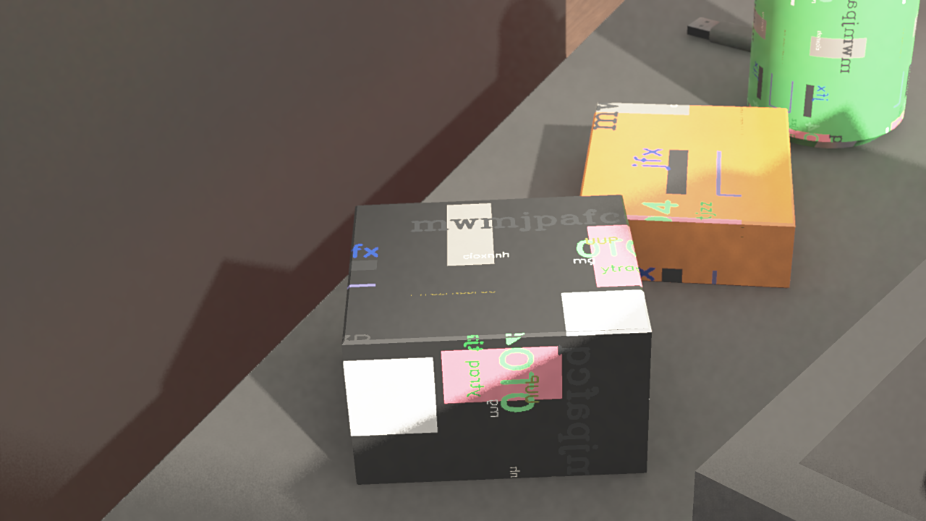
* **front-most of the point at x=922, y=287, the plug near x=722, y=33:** point at x=922, y=287
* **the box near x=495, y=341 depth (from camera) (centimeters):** 39
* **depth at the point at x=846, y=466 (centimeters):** 26
